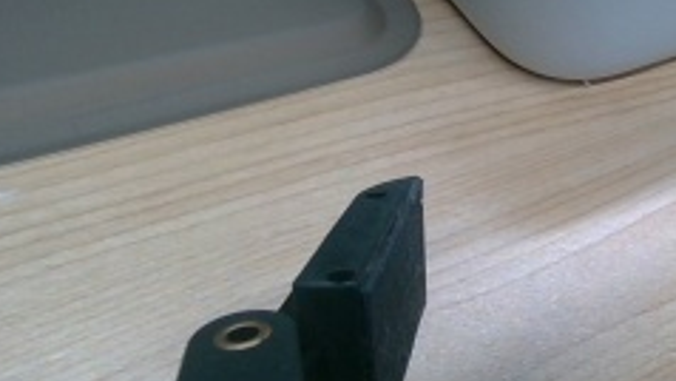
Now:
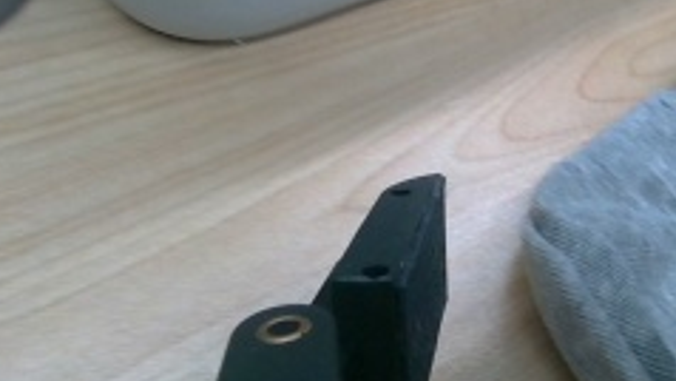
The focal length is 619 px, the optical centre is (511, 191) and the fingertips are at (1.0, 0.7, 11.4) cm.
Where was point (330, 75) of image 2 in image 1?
[664, 118]
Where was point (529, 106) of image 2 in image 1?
out of view
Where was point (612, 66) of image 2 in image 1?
out of view
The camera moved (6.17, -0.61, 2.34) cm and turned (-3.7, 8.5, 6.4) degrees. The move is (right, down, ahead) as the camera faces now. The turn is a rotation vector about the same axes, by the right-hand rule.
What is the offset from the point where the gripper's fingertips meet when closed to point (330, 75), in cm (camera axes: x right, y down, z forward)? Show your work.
Match in image 1: (664, 118)
Lens distortion: small
With the camera's turn undone = (664, 118) rotated by (3.7, -8.5, -6.4) degrees = (559, 68)
Shift in x = 559 − 330 = 229 px
Pixels from centre = 559 − 511 = 48 px
Depth = (focal length × move right − pixels from centre × move ahead) ÷ shift = (619 × 6.17 − 48 × 2.34) ÷ 229 = (3819.23 − 112.32) ÷ 229 = 3706.91 ÷ 229 = 16.2 cm
Right of the camera = (x − centre x) × depth ÷ focal length = (330 − 511) × 16.2 ÷ 619 = -4.7 cm
Down from the camera = (y − centre y) × depth ÷ focal length = (75 − 191) × 16.2 ÷ 619 = -3.0 cm
From the fingertips = (right, down, depth) − fingertips = (-4.7, -3.0, 16.2) − (1.0, 0.7, 11.4) = (-5.7, -3.7, 4.8) cm
Is that point where the fingertips would close? no
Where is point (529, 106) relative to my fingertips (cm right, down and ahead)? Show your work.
Match in image 1: out of view, so can't triangulate
Depth ≈ 16.9 cm
Right of the camera = (x − centre x) × depth ÷ focal length = (529 − 511) × 16.9 ÷ 619 = 0.5 cm
Down from the camera = (y − centre y) × depth ÷ focal length = (106 − 191) × 16.9 ÷ 619 = -2.3 cm
From the fingertips = (right, down, depth) − fingertips = (0.5, -2.3, 16.9) − (1.0, 0.7, 11.4) = (-0.5, -3.0, 5.5) cm
Is that point where the fingertips would close? no
